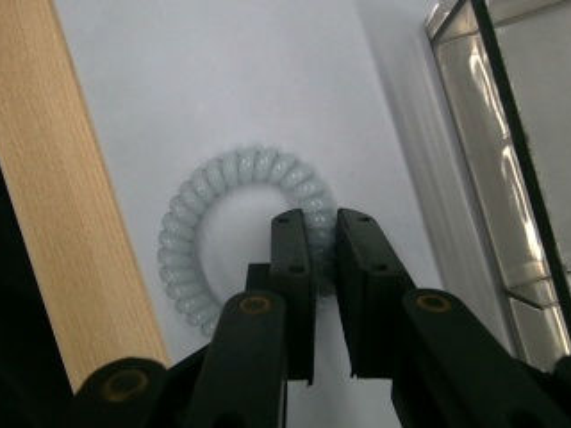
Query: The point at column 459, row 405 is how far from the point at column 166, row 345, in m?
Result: 0.080 meters
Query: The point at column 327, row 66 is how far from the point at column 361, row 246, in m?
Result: 0.057 meters
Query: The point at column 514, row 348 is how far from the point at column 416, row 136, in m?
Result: 0.067 meters
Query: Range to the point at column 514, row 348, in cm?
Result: 11.0 centimeters
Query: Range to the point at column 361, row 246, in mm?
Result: 79 millimeters
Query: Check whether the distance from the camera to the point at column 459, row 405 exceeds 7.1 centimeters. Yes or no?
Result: no
